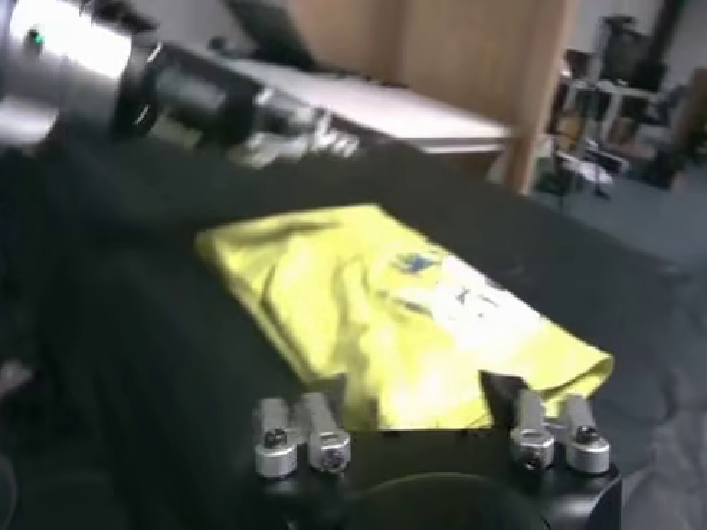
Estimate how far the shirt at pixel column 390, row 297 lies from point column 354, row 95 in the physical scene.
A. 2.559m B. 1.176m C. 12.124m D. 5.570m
B.
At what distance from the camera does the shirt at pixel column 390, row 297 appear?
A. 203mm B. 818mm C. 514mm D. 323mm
D.
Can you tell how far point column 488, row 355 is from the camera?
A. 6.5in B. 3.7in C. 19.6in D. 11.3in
D.
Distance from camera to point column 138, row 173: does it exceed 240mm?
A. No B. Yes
B.
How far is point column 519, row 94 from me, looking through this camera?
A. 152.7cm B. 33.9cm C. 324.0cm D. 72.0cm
A.
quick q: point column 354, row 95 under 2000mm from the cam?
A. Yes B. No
A.
